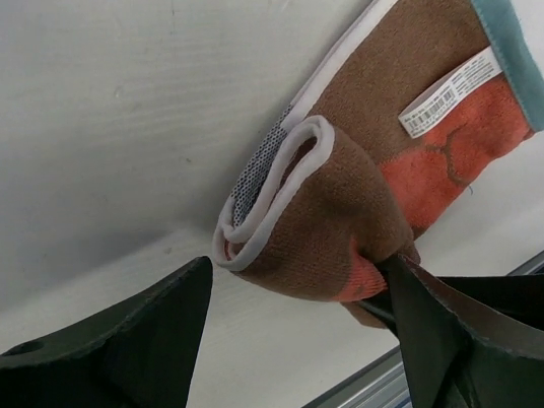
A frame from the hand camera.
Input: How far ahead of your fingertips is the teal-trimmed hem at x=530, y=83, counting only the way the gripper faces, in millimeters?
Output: 120 mm
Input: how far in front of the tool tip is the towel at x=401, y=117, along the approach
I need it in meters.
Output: 0.078 m
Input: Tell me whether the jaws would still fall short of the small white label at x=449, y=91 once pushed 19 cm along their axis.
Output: nope
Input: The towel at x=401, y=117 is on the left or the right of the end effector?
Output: right
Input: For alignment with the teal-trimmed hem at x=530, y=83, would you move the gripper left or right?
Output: right
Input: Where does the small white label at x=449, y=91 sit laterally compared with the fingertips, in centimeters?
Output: right 7.3 cm
